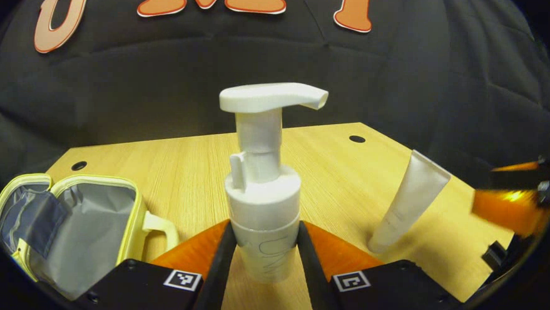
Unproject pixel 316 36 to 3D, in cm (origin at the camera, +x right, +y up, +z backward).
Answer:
(12.3, 37.9, -47.0)

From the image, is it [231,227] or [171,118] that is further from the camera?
[171,118]

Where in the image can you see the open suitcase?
(73, 225)

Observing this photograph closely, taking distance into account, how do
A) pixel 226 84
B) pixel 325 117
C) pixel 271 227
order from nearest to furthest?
pixel 271 227, pixel 226 84, pixel 325 117

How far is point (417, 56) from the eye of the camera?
617mm

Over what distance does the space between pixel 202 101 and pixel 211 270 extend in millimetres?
529

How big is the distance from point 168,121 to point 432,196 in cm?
63.9

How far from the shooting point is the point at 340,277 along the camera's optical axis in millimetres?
69

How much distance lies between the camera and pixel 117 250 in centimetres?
19.8

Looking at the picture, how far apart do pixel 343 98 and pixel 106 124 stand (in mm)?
805

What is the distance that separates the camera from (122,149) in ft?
1.660

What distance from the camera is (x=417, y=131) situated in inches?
34.72

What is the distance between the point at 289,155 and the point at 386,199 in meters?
0.278

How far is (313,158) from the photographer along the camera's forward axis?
518 mm

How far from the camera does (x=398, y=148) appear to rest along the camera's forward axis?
0.585 meters

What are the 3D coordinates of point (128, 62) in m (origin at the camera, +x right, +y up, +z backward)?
(-0.379, 0.265, -0.361)

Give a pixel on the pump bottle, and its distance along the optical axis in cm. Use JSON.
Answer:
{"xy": [264, 206], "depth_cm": 10.1}

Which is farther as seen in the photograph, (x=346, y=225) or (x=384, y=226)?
(x=346, y=225)

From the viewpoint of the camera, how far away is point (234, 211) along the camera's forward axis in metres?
0.111
